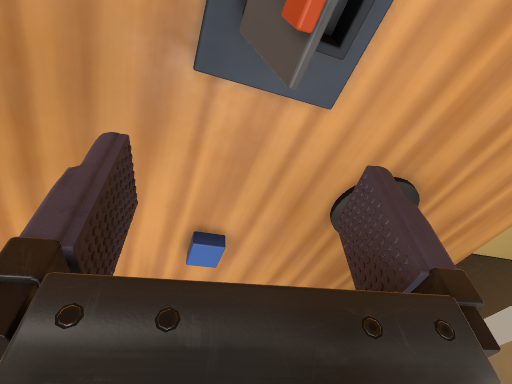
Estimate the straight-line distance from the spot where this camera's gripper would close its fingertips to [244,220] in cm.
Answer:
27.5

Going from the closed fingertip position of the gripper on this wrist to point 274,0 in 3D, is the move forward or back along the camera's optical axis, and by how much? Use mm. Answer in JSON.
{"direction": "forward", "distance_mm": 37}

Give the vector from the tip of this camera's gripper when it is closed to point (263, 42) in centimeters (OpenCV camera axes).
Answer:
(0.8, -8.7, 4.9)

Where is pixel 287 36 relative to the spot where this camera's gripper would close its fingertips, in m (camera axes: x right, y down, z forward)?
(0.020, -0.080, 0.030)

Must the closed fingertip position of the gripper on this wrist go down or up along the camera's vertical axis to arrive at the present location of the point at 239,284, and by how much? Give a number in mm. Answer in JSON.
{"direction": "down", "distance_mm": 24}

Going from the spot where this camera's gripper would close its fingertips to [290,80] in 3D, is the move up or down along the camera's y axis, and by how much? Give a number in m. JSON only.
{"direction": "up", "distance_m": 0.057}

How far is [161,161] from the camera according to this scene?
321 mm

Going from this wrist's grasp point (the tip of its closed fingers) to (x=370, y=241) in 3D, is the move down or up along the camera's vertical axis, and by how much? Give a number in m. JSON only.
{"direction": "down", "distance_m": 0.022}

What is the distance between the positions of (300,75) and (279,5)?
1.65 inches

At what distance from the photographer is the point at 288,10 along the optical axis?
142 millimetres

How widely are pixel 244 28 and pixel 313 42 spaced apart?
70 millimetres

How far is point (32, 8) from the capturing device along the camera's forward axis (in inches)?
8.40

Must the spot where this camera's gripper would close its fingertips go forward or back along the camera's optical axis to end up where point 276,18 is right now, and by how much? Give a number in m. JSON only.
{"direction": "forward", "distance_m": 0.037}

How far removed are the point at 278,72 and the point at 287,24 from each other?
0.95 inches

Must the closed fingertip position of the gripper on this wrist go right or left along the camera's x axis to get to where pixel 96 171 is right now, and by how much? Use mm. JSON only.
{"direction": "left", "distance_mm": 46}

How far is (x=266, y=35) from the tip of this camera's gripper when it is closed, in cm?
10.1

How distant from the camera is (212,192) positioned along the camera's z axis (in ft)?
1.182

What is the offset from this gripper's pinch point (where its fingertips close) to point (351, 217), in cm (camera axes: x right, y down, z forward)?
(4.6, 1.5, 0.3)

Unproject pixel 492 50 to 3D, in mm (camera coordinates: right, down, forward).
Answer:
(207, -124, 262)

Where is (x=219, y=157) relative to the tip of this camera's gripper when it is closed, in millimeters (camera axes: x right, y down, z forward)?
(-36, -34, 192)
